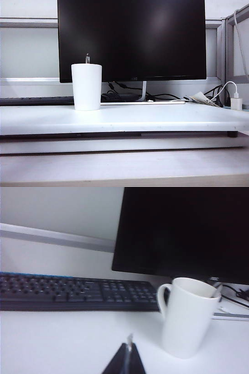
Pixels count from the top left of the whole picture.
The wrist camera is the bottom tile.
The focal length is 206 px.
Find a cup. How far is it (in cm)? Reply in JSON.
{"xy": [187, 317], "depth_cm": 32.6}
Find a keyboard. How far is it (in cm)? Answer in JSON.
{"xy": [78, 293], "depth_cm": 43.5}
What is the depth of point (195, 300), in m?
0.316
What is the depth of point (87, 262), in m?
0.606
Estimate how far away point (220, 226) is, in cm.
49.0
